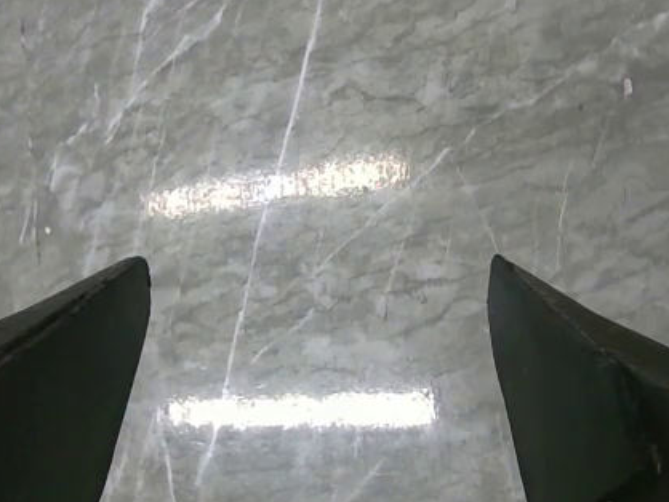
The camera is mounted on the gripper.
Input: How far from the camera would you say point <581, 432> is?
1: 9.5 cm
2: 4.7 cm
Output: 1
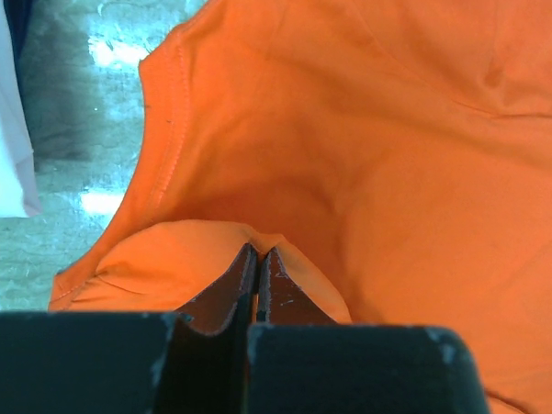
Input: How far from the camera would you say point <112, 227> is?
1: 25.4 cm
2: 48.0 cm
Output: 1
